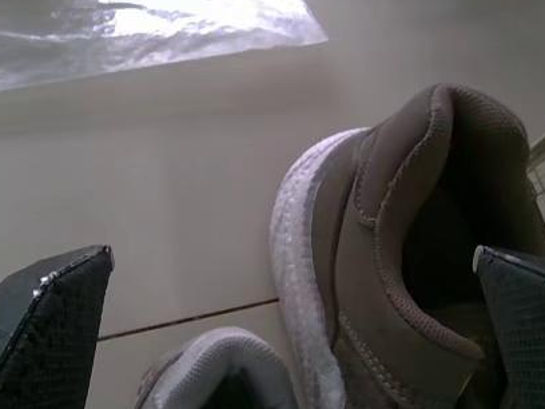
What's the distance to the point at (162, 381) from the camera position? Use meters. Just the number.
0.156

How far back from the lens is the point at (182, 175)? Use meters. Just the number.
0.237

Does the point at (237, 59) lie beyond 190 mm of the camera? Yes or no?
yes

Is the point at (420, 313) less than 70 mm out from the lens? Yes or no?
no

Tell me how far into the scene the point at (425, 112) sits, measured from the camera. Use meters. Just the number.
0.150

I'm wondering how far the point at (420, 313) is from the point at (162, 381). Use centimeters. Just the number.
7.8

